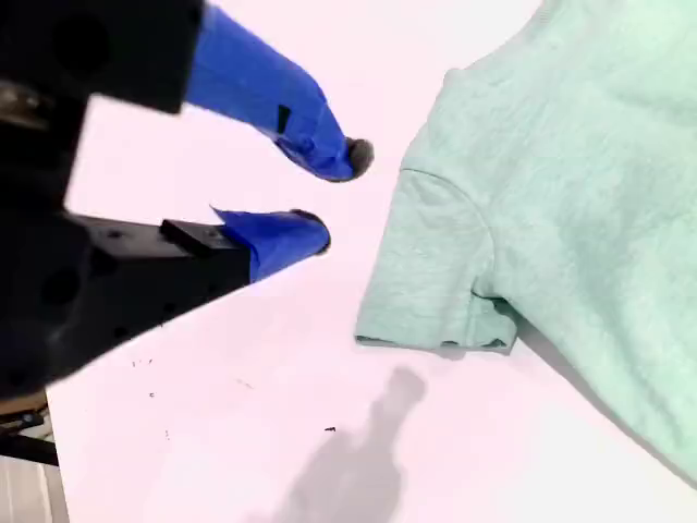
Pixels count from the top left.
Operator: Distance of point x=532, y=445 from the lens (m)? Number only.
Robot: 0.146
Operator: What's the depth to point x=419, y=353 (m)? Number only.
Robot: 0.172
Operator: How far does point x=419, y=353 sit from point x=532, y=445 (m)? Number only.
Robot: 0.051
